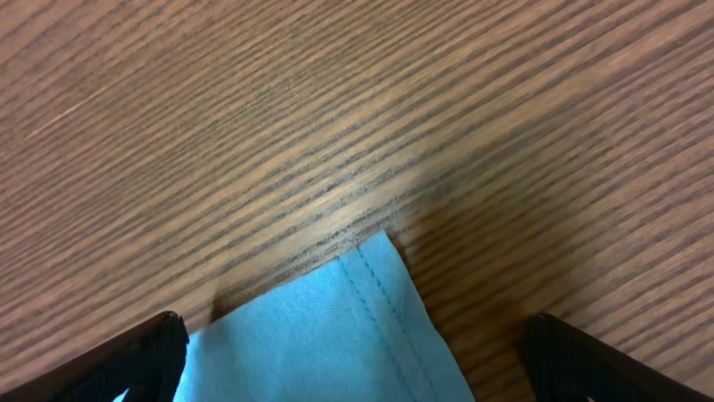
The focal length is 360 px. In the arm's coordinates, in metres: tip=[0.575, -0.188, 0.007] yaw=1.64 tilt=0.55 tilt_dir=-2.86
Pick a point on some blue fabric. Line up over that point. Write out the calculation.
Blue fabric: pixel (333, 340)
Going straight down, the gripper lands at: (357, 324)
Error right in the picture ≈ -0.007 m
Error up in the picture ≈ -0.005 m
Picture right, in the arm's axes = (cos(yaw), sin(yaw)) = (cos(1.64), sin(1.64)) = (-0.069, 0.998)
Picture up, in the arm's axes = (-sin(yaw), cos(yaw)) = (-0.998, -0.069)
Move = error right * picture right + error up * picture up = -0.007 * (-0.069, 0.998) + (-0.005) * (-0.998, -0.069) = (0.005, -0.007) m
Target = tip + move = (0.575, -0.188) + (0.005, -0.007) = (0.580, -0.195) m
Length of the move = sqrt(0.005^2 + (-0.007)^2) = 0.009 m
Lined up before moving (within 0.02 m)? 0.009 < 0.02, so yes
